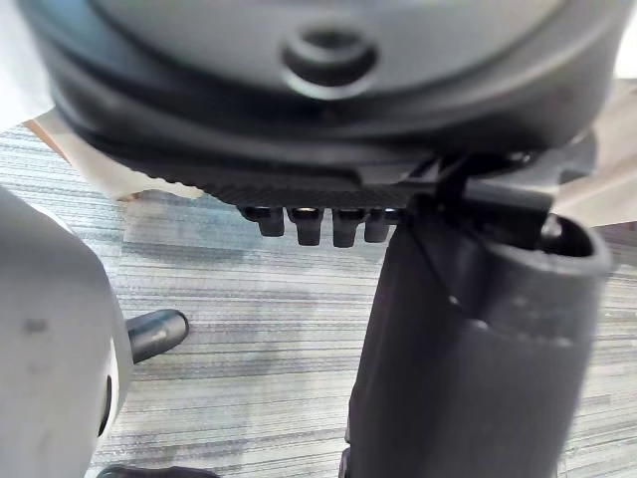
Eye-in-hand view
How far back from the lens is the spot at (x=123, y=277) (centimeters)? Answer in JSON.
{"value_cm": 54.9}
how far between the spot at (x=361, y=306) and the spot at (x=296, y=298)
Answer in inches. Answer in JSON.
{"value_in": 6.0}
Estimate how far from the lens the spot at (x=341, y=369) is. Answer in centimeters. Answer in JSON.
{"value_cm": 65.1}
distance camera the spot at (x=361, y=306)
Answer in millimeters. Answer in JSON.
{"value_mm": 675}
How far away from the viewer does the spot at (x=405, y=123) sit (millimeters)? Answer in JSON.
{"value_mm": 48}
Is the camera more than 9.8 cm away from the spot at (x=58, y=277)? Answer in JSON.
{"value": true}
